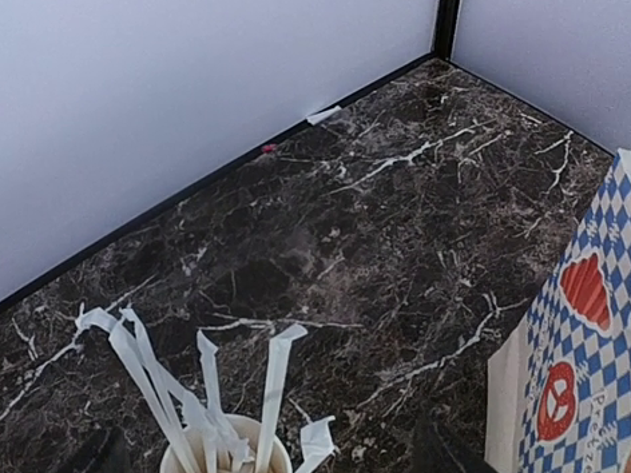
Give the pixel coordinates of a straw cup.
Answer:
(225, 461)

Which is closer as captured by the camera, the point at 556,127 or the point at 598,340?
the point at 598,340

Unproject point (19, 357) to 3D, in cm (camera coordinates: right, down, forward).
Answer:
(-32.5, 14.1, 42.4)

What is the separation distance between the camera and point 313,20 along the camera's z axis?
0.592m

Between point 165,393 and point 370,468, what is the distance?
0.725 feet

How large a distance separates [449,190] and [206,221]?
0.317 m

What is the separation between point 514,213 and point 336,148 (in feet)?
0.856

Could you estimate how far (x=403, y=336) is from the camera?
45.9 cm

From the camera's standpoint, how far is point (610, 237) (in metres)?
0.239

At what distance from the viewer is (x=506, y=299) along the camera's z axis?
0.484m

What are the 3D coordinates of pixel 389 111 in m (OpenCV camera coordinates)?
(0.119, -0.194, 0.696)

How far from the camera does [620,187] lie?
23.0 cm

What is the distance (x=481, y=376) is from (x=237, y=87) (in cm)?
45.1

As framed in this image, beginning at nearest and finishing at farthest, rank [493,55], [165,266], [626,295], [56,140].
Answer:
[626,295] → [56,140] → [165,266] → [493,55]

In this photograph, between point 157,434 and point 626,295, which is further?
point 157,434

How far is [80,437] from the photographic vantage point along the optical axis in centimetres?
37.7

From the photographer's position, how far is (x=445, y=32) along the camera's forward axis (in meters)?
0.827

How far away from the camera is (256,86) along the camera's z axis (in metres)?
0.591
